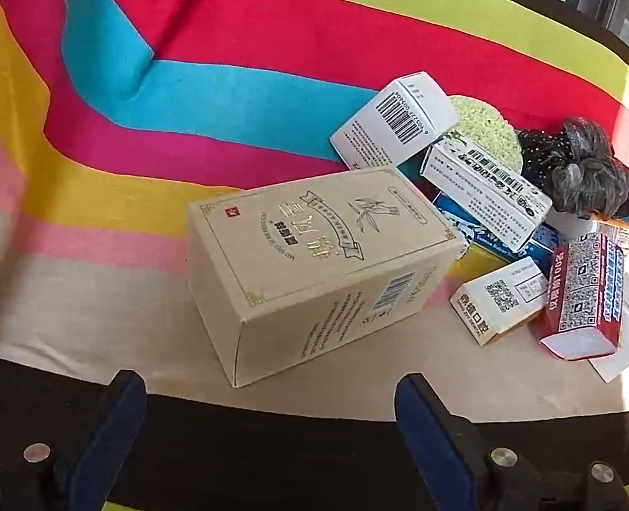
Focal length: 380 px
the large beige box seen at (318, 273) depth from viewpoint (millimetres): 114
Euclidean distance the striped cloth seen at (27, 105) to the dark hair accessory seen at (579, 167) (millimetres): 312
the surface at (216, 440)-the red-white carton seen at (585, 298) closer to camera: surface at (216, 440)
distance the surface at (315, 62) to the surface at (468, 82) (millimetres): 114
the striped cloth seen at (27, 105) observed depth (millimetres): 130
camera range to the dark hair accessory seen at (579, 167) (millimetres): 202
